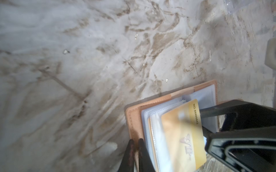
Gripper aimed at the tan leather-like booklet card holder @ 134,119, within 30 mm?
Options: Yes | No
Yes
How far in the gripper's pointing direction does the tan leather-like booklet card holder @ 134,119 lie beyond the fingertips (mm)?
14 mm
